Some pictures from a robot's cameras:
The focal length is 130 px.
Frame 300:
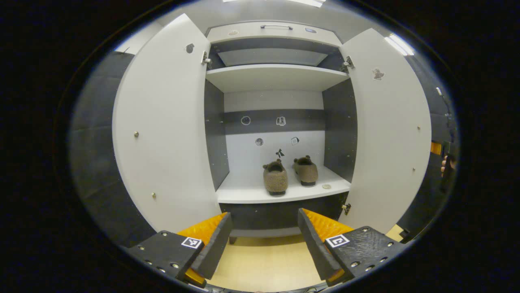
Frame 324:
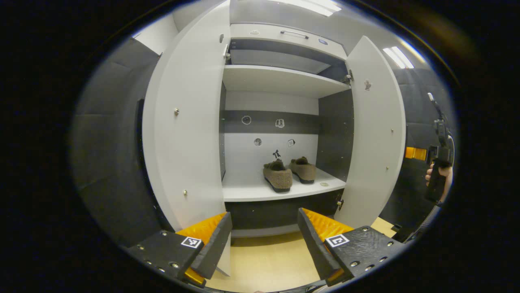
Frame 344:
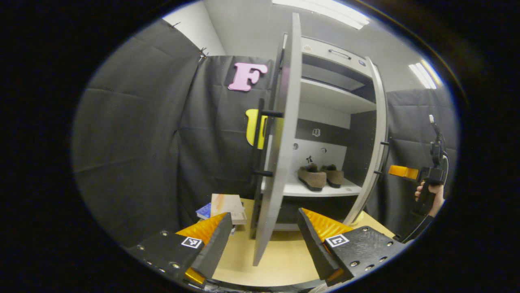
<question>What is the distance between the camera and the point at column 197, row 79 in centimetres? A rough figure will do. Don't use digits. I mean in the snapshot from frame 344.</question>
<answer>Eighty-eight centimetres.</answer>
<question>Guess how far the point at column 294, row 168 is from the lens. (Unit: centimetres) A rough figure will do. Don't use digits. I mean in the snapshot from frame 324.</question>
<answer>Fifty-six centimetres.</answer>
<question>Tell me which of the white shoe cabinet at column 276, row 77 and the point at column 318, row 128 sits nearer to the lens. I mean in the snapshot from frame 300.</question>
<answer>The white shoe cabinet at column 276, row 77.</answer>
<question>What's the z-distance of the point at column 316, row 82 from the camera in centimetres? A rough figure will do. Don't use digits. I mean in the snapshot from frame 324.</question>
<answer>Forty-one centimetres.</answer>
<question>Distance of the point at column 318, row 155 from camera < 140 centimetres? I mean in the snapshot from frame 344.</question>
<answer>Yep.</answer>
